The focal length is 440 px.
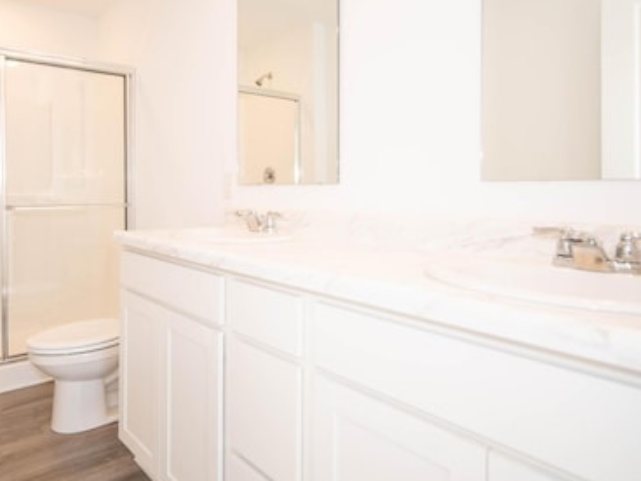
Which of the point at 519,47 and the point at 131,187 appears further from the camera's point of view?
the point at 131,187

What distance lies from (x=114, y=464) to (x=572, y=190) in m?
1.83

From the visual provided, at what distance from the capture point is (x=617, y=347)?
23.0 inches

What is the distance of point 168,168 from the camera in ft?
7.90

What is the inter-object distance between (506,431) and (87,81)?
9.62ft

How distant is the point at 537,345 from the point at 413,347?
20 cm

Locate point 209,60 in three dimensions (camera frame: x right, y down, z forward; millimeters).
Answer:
(-560, -907, 2039)

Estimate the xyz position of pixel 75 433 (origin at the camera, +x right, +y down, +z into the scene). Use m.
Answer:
(-1.10, 0.84, 1.95)

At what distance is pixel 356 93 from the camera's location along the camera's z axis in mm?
1465

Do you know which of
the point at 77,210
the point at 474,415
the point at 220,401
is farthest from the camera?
the point at 77,210

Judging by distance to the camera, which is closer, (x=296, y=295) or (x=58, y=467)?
(x=296, y=295)

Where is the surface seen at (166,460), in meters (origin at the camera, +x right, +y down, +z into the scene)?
(-0.51, 0.69, 1.45)

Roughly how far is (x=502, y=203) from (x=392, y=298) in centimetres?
56

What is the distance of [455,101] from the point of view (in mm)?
1243

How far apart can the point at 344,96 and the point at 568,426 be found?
114 centimetres

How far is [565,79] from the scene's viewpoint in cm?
113

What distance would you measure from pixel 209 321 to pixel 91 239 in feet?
6.46

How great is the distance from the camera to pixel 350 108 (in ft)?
4.88

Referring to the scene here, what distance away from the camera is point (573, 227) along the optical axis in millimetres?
1104

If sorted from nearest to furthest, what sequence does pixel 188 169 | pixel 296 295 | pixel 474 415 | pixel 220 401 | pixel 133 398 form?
1. pixel 474 415
2. pixel 296 295
3. pixel 220 401
4. pixel 133 398
5. pixel 188 169

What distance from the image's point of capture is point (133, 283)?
157 centimetres

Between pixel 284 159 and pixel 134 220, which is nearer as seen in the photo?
pixel 284 159

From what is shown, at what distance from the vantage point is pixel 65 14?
2935mm
